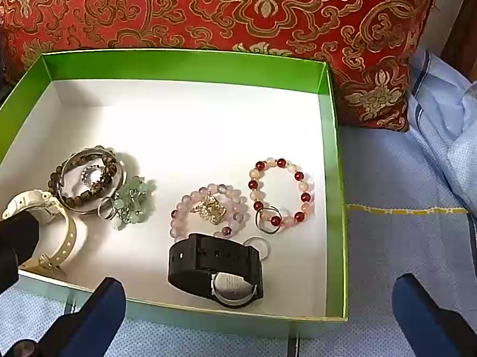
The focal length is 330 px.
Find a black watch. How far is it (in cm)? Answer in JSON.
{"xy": [218, 269], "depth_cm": 16.7}
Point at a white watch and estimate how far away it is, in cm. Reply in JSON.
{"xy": [52, 222], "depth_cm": 23.3}
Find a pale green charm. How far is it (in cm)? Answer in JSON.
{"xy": [130, 204], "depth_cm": 24.5}
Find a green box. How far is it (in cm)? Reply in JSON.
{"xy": [333, 181], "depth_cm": 20.6}
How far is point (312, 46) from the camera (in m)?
0.24
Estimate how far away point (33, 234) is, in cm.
9.7
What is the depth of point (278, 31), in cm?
23.2
